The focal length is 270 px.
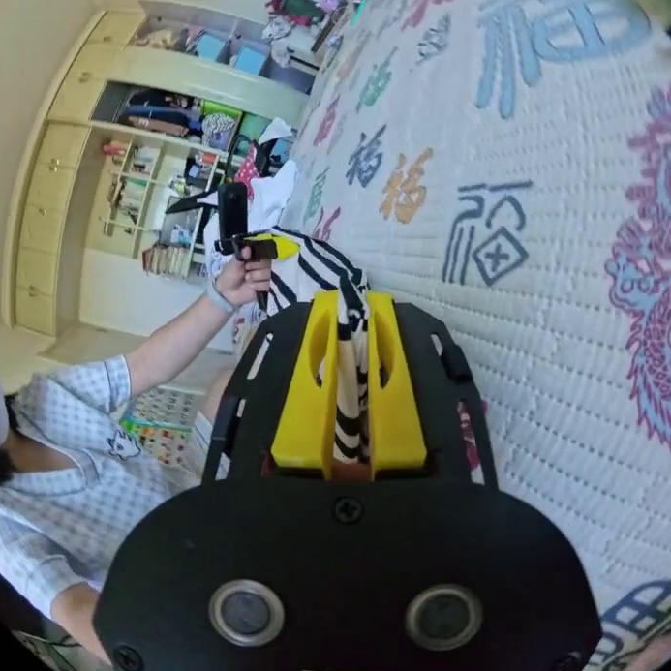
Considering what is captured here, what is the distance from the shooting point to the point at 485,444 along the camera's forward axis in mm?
64

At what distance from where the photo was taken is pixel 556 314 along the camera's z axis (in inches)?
3.61

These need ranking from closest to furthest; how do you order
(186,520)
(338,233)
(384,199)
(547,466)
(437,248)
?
(186,520) → (547,466) → (437,248) → (384,199) → (338,233)

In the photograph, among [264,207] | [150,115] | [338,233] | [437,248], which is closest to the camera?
[437,248]

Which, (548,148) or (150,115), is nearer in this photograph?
(548,148)

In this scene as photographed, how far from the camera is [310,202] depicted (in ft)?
1.422

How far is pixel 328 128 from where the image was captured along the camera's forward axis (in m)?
0.440

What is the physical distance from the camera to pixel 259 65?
5.267ft

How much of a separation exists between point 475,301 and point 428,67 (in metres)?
0.242

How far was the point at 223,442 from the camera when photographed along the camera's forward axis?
6.8cm

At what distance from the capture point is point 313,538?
45 mm

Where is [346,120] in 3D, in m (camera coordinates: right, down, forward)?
(0.013, -0.340, 0.349)

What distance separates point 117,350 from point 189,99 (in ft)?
7.976

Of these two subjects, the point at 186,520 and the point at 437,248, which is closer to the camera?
the point at 186,520

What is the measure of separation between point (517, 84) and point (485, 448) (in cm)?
19.6

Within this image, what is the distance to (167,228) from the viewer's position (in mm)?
2224

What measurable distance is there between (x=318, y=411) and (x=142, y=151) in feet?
10.131

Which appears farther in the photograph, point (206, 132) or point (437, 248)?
point (206, 132)

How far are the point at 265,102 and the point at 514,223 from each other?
258.2 centimetres

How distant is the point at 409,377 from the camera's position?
8.0cm

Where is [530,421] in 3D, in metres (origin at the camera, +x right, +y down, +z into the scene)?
(0.084, 0.040, 0.098)

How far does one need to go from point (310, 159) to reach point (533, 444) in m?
0.614

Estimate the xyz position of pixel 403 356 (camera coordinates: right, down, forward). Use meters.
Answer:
(0.022, 0.007, 0.086)
